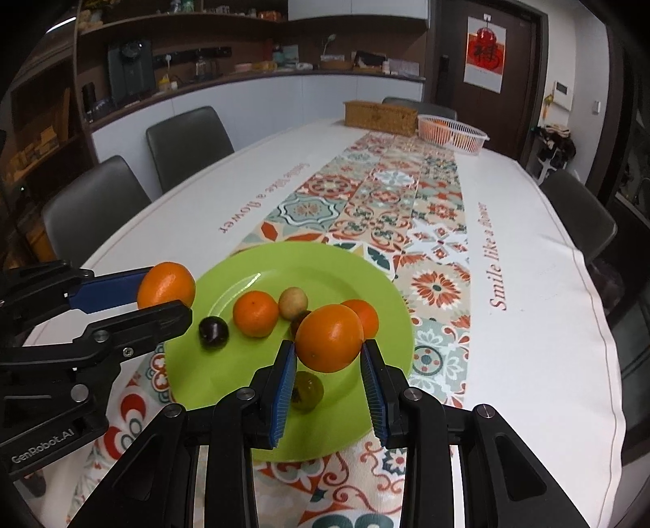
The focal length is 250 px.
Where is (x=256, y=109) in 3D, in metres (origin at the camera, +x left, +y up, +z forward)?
(0.429, 1.011, 1.188)

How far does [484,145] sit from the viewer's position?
5.460 feet

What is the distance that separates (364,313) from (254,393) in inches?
5.10

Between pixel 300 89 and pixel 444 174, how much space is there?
63.78 inches

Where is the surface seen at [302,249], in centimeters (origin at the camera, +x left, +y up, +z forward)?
(2.9, 3.4, 27.5)

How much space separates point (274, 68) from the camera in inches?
57.98

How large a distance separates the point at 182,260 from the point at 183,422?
0.289 meters

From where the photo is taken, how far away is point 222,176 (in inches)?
19.16

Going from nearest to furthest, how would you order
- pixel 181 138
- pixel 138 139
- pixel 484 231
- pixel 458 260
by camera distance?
pixel 458 260 < pixel 484 231 < pixel 138 139 < pixel 181 138

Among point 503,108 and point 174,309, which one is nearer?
point 174,309

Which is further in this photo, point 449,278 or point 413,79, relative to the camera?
point 413,79

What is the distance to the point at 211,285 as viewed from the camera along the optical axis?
241 millimetres

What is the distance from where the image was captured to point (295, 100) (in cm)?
148.0

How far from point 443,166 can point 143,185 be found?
1.057 meters

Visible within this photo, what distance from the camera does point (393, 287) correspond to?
0.769 feet

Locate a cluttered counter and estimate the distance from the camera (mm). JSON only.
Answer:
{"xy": [260, 75], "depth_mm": 1091}

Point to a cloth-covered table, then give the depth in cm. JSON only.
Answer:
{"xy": [528, 228], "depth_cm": 36.8}

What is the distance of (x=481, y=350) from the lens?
20.6 cm

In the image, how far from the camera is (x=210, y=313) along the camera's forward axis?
0.738 feet
